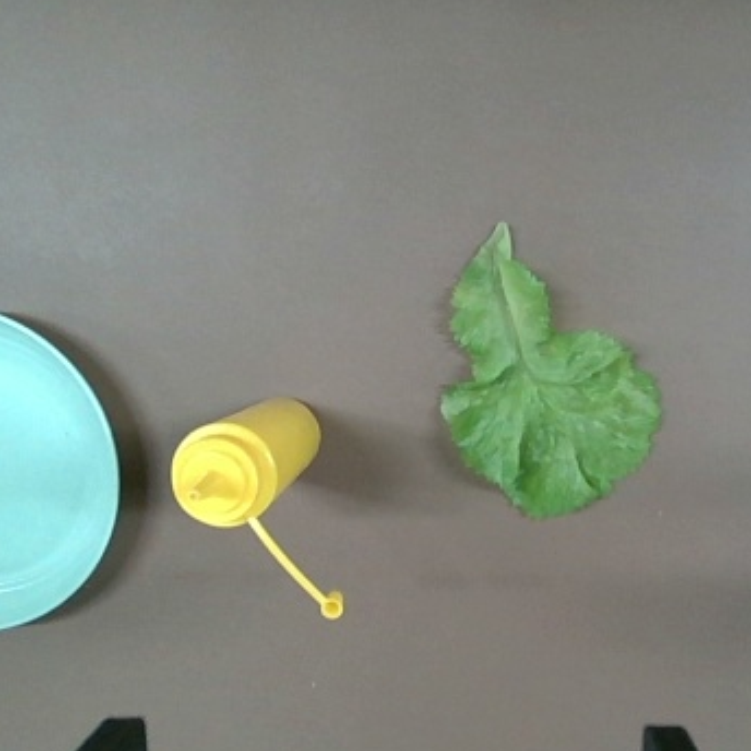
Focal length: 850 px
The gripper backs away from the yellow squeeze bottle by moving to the right.
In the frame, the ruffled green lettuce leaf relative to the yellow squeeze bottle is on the right.
